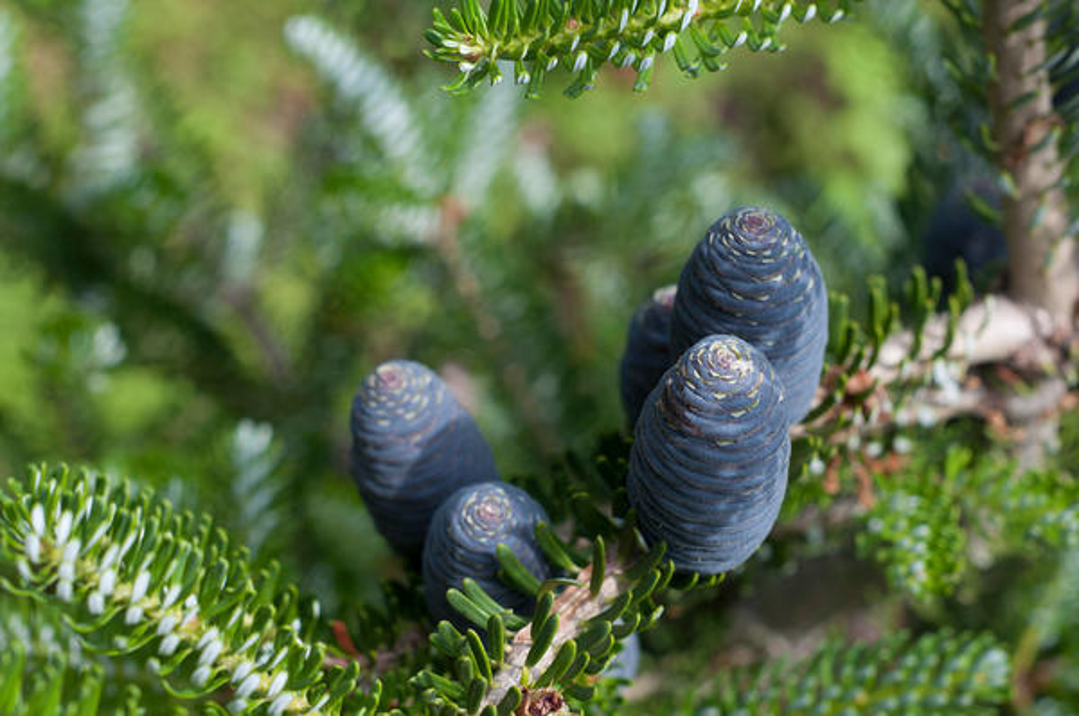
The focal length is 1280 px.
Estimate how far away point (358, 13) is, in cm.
50.1
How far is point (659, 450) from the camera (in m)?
0.236
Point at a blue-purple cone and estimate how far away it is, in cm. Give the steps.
Pixel: (711, 456)
Endpoints: (695, 571), (729, 337)
Apparent size = sqrt((729 - 695)**2 + (571 - 337)**2) = 236 px
Real size ~ 4.3 cm
Depth = focal length * real size / apparent size = 1280 * 4.3 / 236 = 23.3 cm
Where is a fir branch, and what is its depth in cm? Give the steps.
Pixel: (367, 98)
Endpoints: (301, 17), (436, 187)
Apparent size = sqrt((436 - 301)**2 + (187 - 17)**2) = 217 px
Real size ~ 7.4 cm
Depth = focal length * real size / apparent size = 1280 * 7.4 / 217 = 43.6 cm
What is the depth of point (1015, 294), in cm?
31.8
